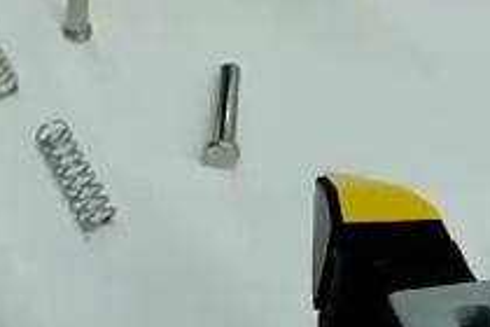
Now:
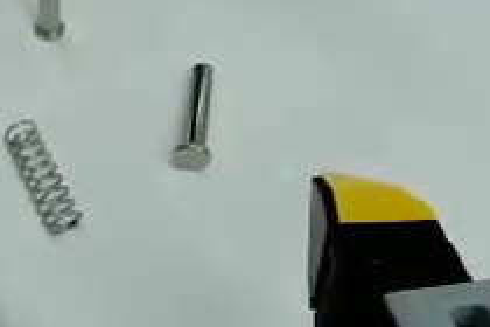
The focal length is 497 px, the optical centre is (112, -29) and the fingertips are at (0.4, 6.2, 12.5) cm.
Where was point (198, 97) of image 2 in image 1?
[227, 97]
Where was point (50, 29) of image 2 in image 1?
[78, 30]
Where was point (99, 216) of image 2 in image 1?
[131, 213]
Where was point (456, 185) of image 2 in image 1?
[468, 187]
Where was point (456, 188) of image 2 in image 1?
[468, 190]
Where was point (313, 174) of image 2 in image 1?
[319, 174]
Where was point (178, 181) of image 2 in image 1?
[207, 179]
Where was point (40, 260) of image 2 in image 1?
[70, 258]
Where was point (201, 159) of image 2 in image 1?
[231, 157]
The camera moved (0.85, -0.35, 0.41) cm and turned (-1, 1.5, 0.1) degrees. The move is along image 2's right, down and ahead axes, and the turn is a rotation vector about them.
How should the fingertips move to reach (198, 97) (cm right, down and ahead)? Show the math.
Match in image 1: (227, 97)
Lens distortion: too large to triangulate
Depth by eye ≈ 23.4 cm
Right of the camera ≈ 4.2 cm
Down from the camera ≈ 6.2 cm
From the fingertips = (right, down, depth) − fingertips = (4.2, 6.2, 23.4) − (0.4, 6.2, 12.5) = (3.8, 0.0, 10.9) cm
Between the fingers? no
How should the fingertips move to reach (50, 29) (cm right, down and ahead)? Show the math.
Match in image 1: (78, 30)
Lens distortion: too large to triangulate
Depth by eye ≈ 26.8 cm
Right of the camera = (x − centre x) × depth / focal length = (50 − 112) × 26.8 / 497 = -3.3 cm
Down from the camera = (y − centre y) × depth / focal length = (29 − (-29)) × 26.8 / 497 = 3.1 cm
From the fingertips = (right, down, depth) − fingertips = (-3.3, 3.1, 26.8) − (0.4, 6.2, 12.5) = (-3.7, -3.1, 14.3) cm
Between the fingers? no
